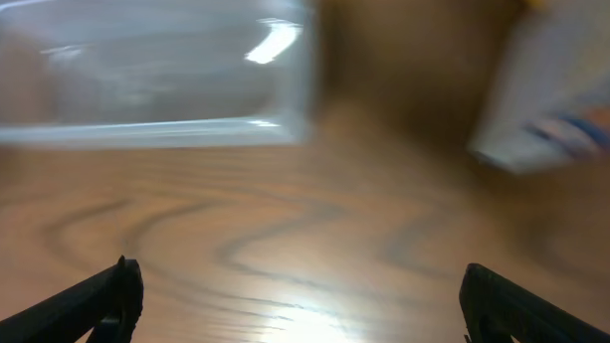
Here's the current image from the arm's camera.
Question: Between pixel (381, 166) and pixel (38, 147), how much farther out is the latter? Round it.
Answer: about 8 cm

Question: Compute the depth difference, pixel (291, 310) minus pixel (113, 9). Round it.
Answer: about -7 cm

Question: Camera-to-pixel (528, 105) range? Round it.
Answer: about 24 cm

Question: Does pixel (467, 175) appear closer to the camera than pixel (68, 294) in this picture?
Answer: no

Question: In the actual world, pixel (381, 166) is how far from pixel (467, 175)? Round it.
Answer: about 6 cm

